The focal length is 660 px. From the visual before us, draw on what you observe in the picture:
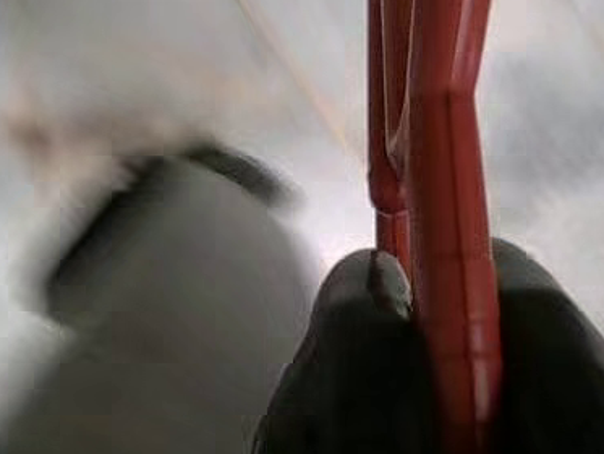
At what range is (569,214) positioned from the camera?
642 mm

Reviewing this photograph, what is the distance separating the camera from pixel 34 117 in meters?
0.571

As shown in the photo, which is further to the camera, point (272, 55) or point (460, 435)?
point (272, 55)

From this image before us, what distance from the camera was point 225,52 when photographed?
57.6cm

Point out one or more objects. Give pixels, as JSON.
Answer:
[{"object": "red hanger", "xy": [441, 88]}]

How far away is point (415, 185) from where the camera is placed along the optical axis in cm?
6.3

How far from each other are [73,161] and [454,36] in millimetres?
565

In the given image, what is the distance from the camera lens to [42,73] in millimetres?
564

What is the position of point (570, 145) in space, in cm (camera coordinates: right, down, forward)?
(26.1, -7.9, 62.7)

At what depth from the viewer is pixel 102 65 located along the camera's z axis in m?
0.568

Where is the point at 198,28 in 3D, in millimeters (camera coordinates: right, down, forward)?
(-89, -172, 569)

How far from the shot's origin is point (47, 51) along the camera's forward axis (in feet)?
1.838

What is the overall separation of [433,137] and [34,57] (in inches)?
22.40

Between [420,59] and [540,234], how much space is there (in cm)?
62.1

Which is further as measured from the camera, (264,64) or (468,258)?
(264,64)

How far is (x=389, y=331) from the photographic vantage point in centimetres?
6.2

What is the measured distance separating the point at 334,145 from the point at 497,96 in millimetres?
161
